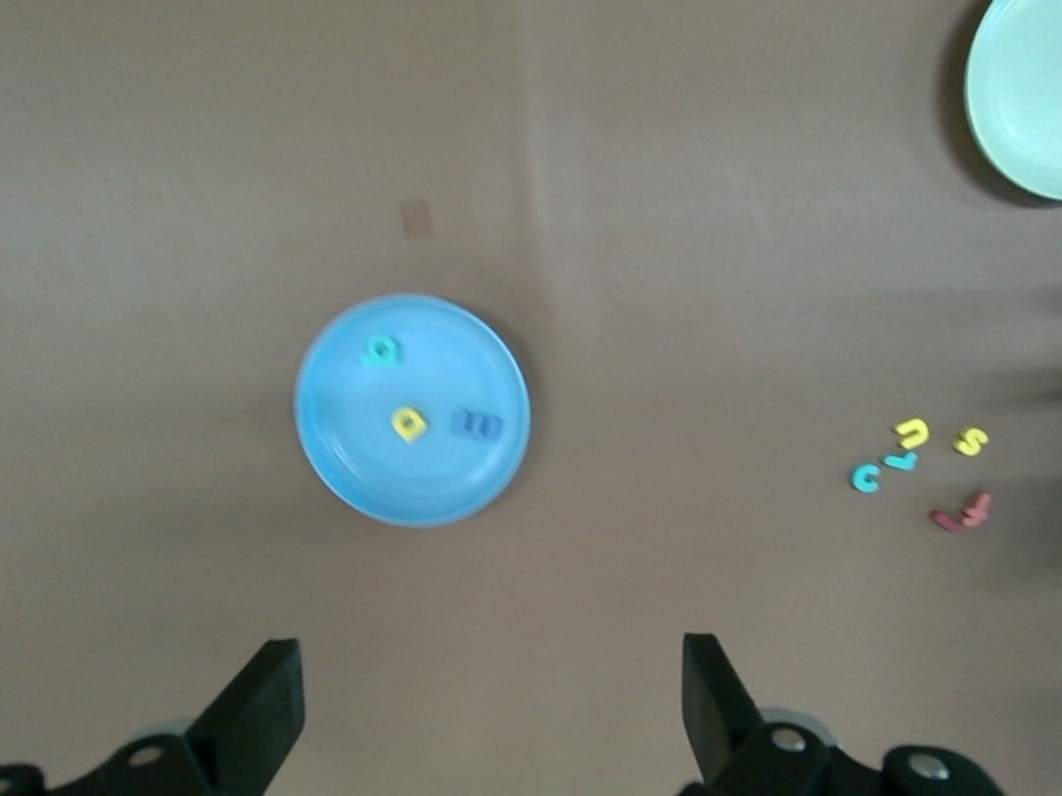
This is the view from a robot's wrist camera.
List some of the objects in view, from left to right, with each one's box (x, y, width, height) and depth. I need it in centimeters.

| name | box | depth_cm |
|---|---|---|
| blue plate | [295, 295, 236, 231] | 56.3 |
| yellow letter | [392, 406, 36, 37] | 56.4 |
| yellow letter | [894, 418, 35, 31] | 57.1 |
| yellow letter | [954, 428, 35, 30] | 57.2 |
| blue plate | [966, 0, 96, 199] | 51.4 |

